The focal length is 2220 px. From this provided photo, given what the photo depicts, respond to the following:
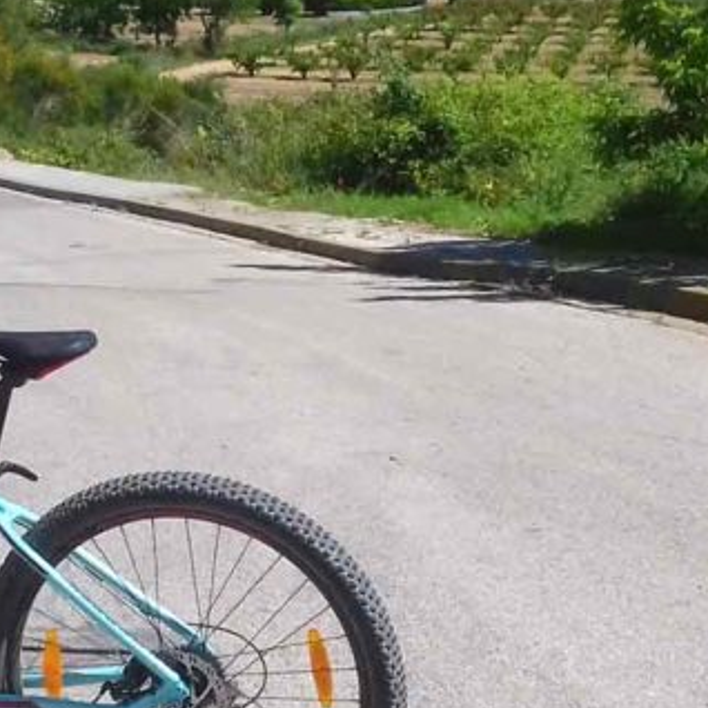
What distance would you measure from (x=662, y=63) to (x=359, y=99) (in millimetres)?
11557

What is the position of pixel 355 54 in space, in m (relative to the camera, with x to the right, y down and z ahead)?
(0.03, -8.33, 61.69)

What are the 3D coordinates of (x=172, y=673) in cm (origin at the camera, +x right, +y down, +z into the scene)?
(-32, 57, 399)

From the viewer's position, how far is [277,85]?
202 ft

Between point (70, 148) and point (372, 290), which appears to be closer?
point (372, 290)

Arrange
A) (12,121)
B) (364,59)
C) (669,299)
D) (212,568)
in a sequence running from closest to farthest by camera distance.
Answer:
1. (212,568)
2. (669,299)
3. (12,121)
4. (364,59)

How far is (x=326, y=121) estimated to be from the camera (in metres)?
22.8

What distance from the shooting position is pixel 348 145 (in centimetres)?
2159

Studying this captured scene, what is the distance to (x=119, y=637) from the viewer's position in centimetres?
394

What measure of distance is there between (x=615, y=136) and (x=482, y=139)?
7008 millimetres

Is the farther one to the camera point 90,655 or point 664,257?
point 664,257

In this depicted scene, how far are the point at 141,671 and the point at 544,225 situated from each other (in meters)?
11.1

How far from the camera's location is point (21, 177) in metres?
23.2

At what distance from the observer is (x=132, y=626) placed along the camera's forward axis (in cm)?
398

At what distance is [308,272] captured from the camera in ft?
47.9

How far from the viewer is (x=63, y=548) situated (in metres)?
3.93

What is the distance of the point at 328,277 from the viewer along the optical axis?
46.8ft

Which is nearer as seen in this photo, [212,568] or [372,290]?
[212,568]

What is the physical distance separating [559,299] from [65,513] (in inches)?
330

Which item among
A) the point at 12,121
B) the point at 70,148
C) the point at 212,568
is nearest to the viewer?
the point at 212,568

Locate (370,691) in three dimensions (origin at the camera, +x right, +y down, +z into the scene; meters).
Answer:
(0.03, 0.59, 3.90)

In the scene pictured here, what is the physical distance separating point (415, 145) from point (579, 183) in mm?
4493

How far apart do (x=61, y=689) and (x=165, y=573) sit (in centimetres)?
30
